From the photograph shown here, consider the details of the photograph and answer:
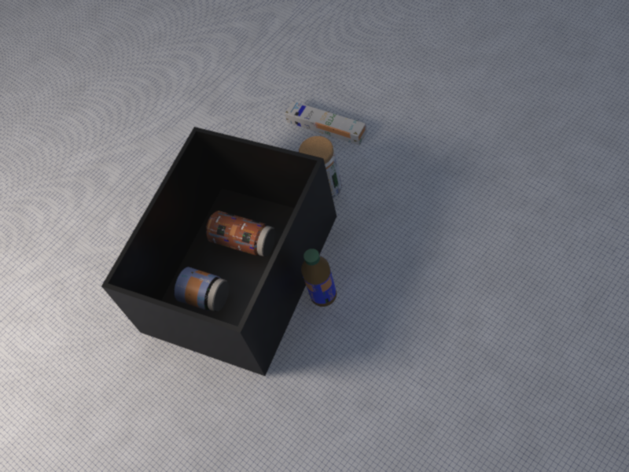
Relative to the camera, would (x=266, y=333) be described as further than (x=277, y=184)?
No

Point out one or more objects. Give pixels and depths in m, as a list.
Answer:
- jar (200, 289): 1.594 m

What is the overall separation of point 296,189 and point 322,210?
9.0 cm

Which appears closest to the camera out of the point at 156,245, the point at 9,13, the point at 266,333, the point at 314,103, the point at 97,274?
the point at 266,333

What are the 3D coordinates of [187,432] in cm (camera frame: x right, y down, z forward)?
(-25.1, 38.9, 152.0)

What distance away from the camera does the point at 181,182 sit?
1626mm

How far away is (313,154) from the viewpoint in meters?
1.640

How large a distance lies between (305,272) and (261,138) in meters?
0.489

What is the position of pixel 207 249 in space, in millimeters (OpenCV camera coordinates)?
(-242, 31, 1730)

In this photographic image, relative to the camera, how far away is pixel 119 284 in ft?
4.940

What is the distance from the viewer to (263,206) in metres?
1.768

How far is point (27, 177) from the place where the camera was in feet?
6.309

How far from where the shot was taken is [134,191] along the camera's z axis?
185.0 centimetres

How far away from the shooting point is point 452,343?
1533 mm

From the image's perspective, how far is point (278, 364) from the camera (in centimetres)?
156.5

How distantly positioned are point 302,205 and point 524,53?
30.37 inches

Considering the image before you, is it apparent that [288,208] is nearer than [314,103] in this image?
Yes

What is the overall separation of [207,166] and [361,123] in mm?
379
